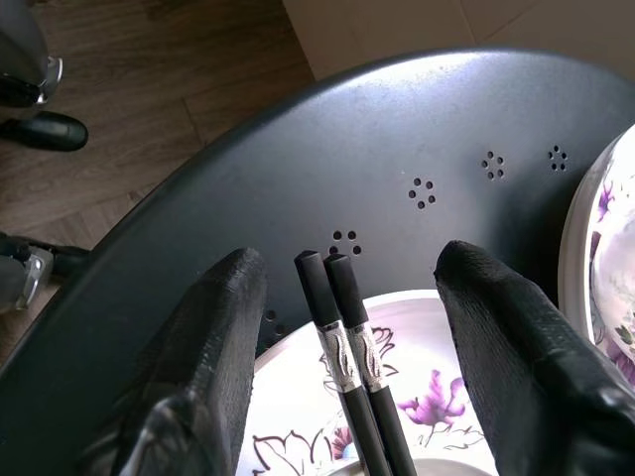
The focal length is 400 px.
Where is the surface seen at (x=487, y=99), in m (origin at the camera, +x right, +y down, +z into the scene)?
(0.099, -0.075, 0.223)

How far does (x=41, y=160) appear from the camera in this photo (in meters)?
0.749

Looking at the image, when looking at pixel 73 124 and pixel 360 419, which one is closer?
pixel 360 419

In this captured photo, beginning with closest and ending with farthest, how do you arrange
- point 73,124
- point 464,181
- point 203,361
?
point 203,361 → point 464,181 → point 73,124

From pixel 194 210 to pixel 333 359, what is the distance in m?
0.081

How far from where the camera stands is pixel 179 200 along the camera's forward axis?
6.14 inches

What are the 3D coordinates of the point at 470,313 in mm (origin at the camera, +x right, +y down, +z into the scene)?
(32, 17, 81)

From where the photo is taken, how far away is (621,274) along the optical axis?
8.07 inches

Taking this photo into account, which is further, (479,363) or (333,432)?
(333,432)

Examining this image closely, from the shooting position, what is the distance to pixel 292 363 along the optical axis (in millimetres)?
155

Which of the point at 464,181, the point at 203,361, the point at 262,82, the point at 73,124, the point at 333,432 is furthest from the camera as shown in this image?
the point at 262,82

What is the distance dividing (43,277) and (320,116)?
0.703m

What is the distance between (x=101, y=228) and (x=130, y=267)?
717 millimetres

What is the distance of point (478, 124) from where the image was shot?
0.222 meters

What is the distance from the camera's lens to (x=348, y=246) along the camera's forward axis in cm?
18.8

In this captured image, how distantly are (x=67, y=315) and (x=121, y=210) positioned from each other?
2.357 feet

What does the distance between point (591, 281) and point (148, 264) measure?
215mm

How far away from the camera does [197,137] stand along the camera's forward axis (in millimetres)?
856

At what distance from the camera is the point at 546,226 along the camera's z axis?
23.7 cm

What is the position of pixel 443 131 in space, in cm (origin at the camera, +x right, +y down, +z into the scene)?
(7.0, -5.4, 21.3)

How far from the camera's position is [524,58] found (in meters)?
0.228

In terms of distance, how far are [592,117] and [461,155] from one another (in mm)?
110

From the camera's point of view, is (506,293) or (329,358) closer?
(506,293)
